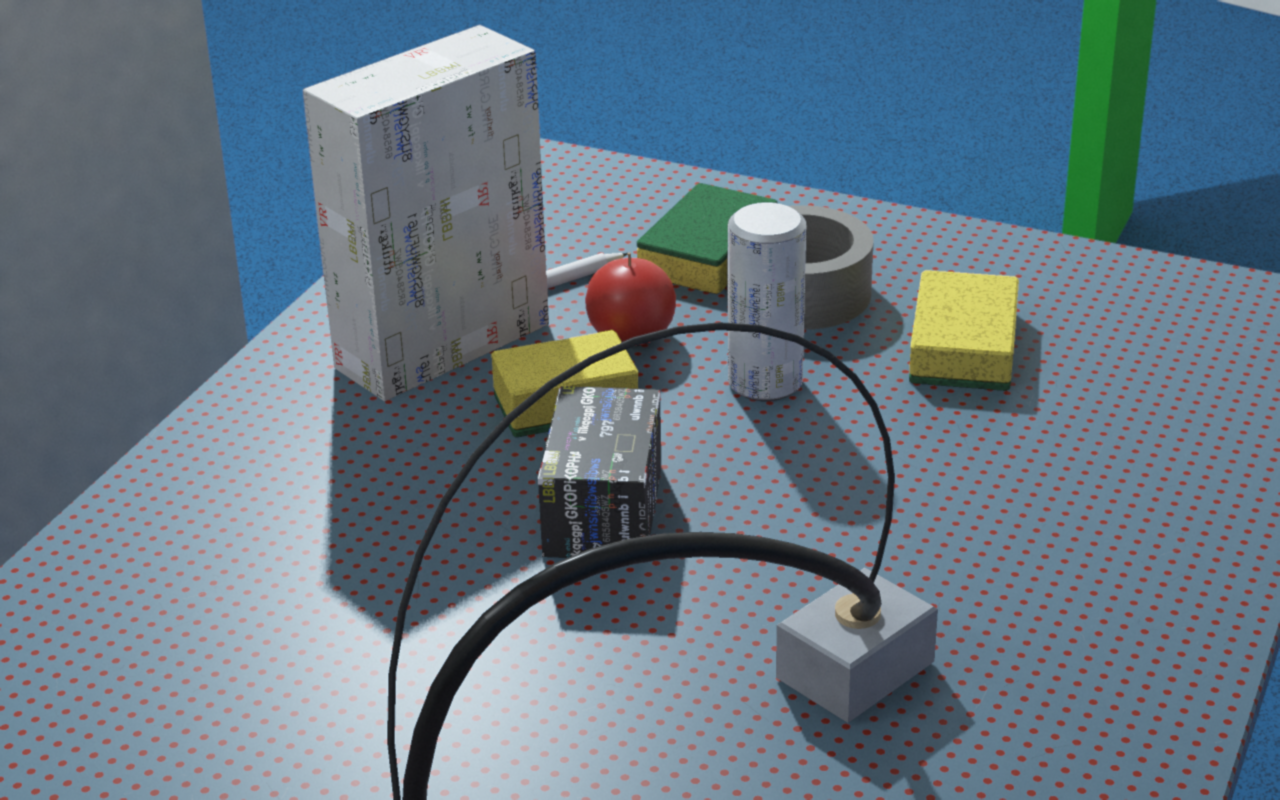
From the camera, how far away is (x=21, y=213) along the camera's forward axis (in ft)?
6.028

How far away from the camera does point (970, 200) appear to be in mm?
3283

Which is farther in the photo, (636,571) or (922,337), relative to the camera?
(922,337)

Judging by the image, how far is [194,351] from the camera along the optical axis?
2.125 metres

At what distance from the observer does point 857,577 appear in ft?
3.866

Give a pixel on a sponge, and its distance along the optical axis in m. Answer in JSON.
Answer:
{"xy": [549, 362], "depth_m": 1.546}

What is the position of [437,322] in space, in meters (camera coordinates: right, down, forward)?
(-0.144, -0.055, 1.580)

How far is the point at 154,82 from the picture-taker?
6.472 feet

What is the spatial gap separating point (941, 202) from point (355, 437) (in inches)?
74.06

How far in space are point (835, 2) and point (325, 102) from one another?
2.541 meters

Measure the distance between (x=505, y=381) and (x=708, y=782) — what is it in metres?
0.388

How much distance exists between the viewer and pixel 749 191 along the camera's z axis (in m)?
1.833

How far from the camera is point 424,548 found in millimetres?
1057

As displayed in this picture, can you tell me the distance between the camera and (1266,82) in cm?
360.0

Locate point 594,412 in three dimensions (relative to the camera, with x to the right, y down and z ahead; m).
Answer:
(-0.030, 0.008, 1.447)

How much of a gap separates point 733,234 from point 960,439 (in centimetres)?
21.0

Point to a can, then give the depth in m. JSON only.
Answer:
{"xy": [766, 299], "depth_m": 1.517}

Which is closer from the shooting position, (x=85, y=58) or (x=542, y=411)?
(x=542, y=411)

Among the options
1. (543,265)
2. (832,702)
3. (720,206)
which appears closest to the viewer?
(832,702)
